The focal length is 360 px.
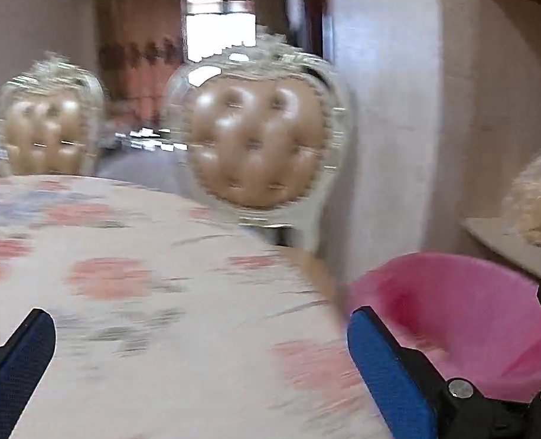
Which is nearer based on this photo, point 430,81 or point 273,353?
point 273,353

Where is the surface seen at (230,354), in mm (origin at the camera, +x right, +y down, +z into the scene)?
(-30, 109, 279)

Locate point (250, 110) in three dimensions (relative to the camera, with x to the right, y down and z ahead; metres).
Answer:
(-0.050, -0.307, 0.990)

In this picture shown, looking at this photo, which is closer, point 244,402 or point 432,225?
point 244,402

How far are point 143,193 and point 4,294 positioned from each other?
14.28 inches

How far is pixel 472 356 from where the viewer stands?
395mm

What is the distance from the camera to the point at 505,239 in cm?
43.7

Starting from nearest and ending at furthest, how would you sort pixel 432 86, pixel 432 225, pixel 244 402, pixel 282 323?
pixel 244 402 → pixel 282 323 → pixel 432 86 → pixel 432 225

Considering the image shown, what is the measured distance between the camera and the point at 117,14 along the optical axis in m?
4.69

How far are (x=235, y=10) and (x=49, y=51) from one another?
9.066 feet

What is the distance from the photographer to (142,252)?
431 millimetres

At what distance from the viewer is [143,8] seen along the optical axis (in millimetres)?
4678

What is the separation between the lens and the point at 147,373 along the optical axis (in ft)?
0.82

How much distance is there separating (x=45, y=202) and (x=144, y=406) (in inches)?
20.96

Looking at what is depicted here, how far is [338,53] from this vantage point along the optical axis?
1225 mm

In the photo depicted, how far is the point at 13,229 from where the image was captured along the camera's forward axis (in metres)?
0.47

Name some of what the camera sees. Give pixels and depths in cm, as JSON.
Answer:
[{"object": "floral tablecloth", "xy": [110, 271], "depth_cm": 38.4}]

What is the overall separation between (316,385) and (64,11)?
5842 mm
